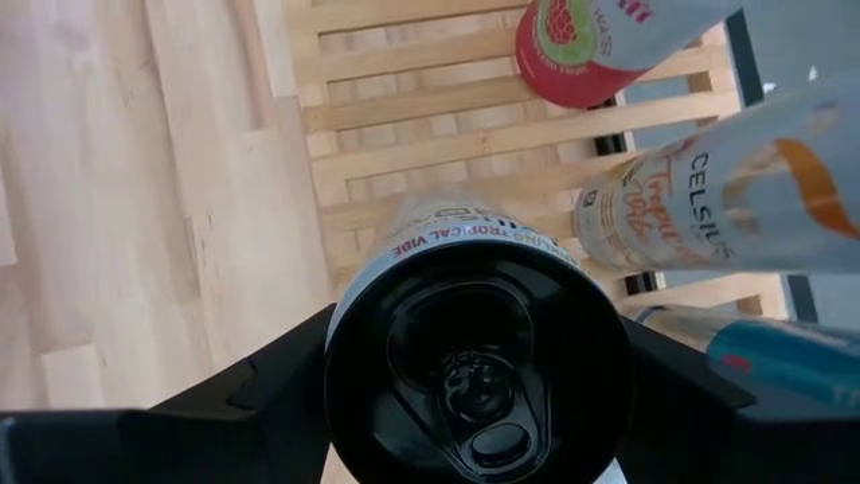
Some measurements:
Operator: Depth estimate for the black-topped white can at [477, 355], please. (Unit: millimetres)
Robot: approx. 76 millimeters
